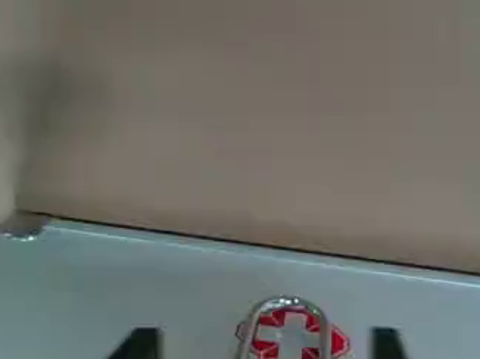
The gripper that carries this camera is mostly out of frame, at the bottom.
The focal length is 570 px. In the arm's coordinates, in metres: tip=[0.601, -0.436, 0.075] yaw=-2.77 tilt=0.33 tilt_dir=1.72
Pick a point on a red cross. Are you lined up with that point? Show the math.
Red cross: at (289, 342)
Where the gripper would land: (268, 352)
Offset right in the picture ~ 0.004 m
Offset up in the picture ~ -0.006 m
Picture right, in the arm's axes = (cos(yaw), sin(yaw)) = (cos(-2.77), sin(-2.77)) = (-0.932, -0.363)
Picture up, in the arm's axes = (-sin(yaw), cos(yaw)) = (0.363, -0.932)
Move = offset right * picture right + offset up * picture up = 0.004 * (-0.932, -0.363) + (-0.006) * (0.363, -0.932) = (-0.006, 0.004) m
New position = tip + move = (0.601, -0.436) + (-0.006, 0.004) = (0.595, -0.432) m
Distance to move = sqrt((-0.006)**2 + 0.004**2) = 0.007 m
Lined up (within 0.02 m)? 0.007 < 0.02, so yes
